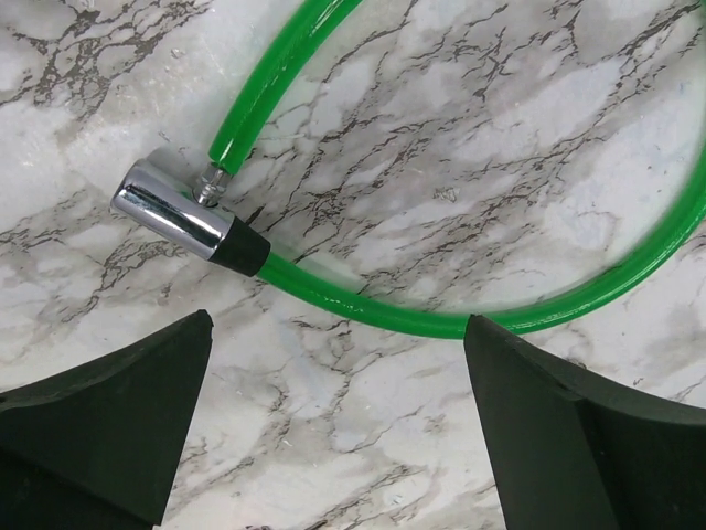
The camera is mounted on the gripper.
Which is nearer to us in this shot, the spot at pixel (87, 342) or the spot at pixel (653, 278)?
Answer: the spot at pixel (87, 342)
The spot at pixel (357, 268) or the spot at pixel (190, 487), farther from camera?
Answer: the spot at pixel (190, 487)
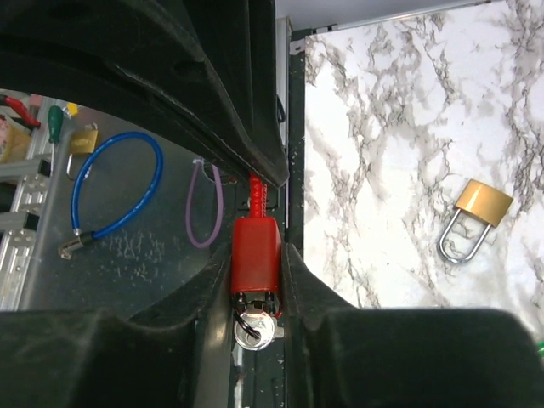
Which is nearer to us in this shot, the spot at pixel (209, 90) or the spot at pixel (81, 179)?
Answer: the spot at pixel (209, 90)
The spot at pixel (57, 261) or the spot at pixel (399, 232), farther from camera?
Answer: the spot at pixel (57, 261)
